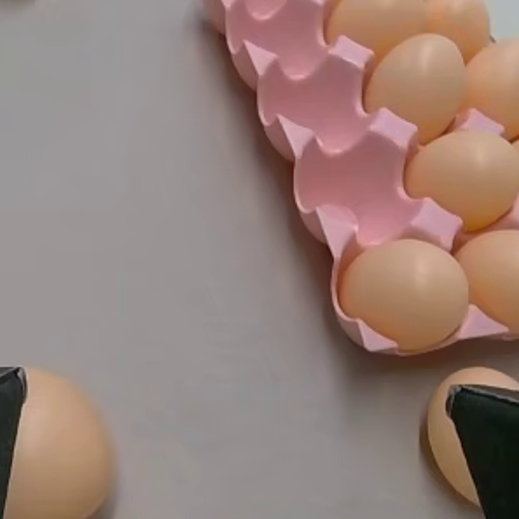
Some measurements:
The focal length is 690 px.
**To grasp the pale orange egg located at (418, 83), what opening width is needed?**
around 37 mm

